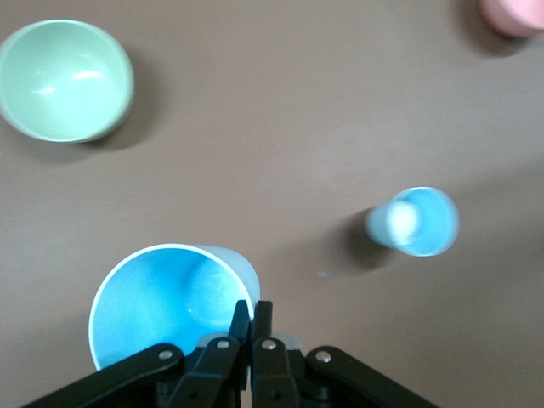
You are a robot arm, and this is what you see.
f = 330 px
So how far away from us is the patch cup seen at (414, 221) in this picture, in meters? around 0.416 m
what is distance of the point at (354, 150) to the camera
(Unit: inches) around 17.4 in
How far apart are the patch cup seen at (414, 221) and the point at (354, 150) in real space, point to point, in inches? around 4.7 in
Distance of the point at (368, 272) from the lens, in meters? around 0.433 m
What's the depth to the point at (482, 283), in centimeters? around 45.4 cm
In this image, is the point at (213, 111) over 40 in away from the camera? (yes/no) no
